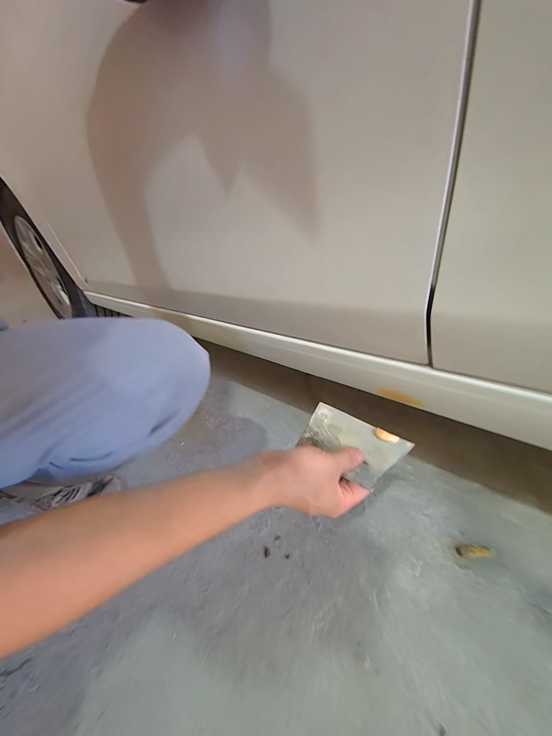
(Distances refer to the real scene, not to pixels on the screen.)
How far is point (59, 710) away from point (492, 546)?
534mm

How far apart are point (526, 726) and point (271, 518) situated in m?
0.31

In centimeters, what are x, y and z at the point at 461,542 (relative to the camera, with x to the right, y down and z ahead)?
(25.0, 23.6, 40.0)

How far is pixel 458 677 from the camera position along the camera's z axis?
289mm

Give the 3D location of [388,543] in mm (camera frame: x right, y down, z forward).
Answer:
(156, 244, 411)

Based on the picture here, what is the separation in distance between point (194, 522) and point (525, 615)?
38.2cm

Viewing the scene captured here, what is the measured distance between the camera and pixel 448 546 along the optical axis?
15.70 inches

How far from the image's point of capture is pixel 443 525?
16.69 inches

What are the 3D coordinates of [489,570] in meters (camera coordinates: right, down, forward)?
(0.265, 0.252, 0.368)

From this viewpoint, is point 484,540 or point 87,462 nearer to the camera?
point 87,462

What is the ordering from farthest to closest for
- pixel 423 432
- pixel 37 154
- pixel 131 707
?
pixel 37 154 → pixel 423 432 → pixel 131 707

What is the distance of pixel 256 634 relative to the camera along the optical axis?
341 mm

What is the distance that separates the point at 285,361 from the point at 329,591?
30.9 centimetres

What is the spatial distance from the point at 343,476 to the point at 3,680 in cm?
44.7

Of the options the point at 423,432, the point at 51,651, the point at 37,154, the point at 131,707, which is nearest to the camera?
the point at 131,707

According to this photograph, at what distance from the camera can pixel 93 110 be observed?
1.492 ft

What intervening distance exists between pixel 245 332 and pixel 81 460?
0.28 meters

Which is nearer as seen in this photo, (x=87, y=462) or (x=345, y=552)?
(x=87, y=462)

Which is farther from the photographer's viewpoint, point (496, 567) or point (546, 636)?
point (496, 567)

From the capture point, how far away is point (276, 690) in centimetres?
29.8

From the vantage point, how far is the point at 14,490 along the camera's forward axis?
0.41 metres

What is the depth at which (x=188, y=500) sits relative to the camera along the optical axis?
26.3 centimetres

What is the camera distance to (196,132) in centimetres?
33.9
